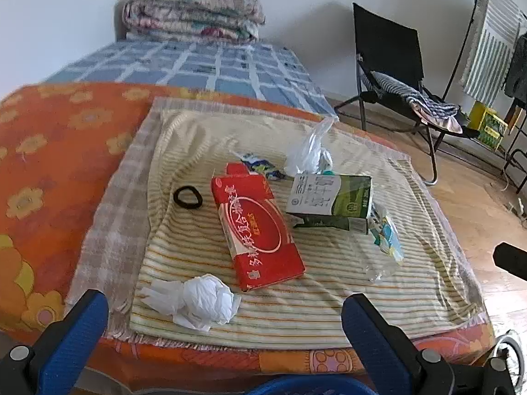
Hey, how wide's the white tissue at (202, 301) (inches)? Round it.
3 inches
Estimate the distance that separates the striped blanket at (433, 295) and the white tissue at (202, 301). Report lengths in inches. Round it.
14 inches
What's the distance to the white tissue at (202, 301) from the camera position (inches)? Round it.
10 inches
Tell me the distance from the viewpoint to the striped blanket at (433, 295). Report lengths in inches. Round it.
13 inches
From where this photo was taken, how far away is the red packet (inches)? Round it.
12 inches
